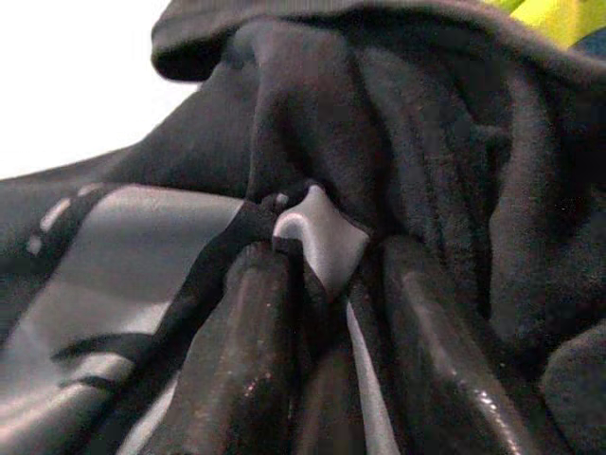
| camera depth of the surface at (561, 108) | 7.8 centimeters. |
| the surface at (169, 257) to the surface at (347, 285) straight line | 4.3 centimeters. |
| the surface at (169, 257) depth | 9.1 centimeters. |
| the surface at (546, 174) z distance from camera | 7.9 centimeters. |
